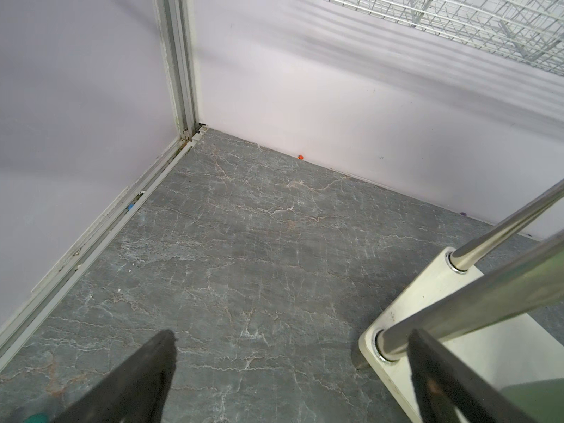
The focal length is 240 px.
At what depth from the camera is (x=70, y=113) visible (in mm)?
284

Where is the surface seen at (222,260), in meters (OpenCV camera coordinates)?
(-0.081, 0.063, 0.327)

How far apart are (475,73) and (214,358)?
1.625 feet

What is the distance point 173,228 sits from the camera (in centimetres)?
34.3

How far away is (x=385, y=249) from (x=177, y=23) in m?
0.473

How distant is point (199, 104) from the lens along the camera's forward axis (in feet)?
1.576

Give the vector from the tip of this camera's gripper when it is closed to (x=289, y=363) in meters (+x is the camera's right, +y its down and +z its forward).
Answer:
(0.007, 0.111, 0.173)

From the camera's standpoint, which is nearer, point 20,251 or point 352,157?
point 20,251

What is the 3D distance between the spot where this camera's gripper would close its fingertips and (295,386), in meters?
0.207

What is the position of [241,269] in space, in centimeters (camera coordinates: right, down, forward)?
(-5.4, 7.4, 32.4)

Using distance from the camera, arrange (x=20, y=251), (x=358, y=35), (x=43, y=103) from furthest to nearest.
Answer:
(x=358, y=35), (x=20, y=251), (x=43, y=103)

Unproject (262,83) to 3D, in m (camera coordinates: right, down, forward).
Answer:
(-0.034, -0.214, 0.420)

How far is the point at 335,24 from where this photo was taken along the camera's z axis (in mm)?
339

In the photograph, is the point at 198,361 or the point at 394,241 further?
the point at 394,241

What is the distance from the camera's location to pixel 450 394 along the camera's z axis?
69mm

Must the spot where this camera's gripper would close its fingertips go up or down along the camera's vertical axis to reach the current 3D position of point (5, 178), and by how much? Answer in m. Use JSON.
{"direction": "up", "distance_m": 0.080}

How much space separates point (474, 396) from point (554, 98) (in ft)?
1.575

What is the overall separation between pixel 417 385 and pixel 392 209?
39.1 cm

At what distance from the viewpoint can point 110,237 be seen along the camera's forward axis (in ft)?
1.051

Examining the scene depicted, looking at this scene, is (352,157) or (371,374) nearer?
(371,374)

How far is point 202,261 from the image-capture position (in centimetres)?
32.2

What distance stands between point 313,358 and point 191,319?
0.487ft

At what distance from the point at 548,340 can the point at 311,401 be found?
0.279m

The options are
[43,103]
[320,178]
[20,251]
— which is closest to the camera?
[43,103]

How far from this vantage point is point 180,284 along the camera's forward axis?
30.0 centimetres

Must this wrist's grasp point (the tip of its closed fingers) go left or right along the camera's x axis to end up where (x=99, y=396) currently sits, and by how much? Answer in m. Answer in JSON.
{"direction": "left", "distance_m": 0.051}

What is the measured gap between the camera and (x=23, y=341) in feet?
0.795
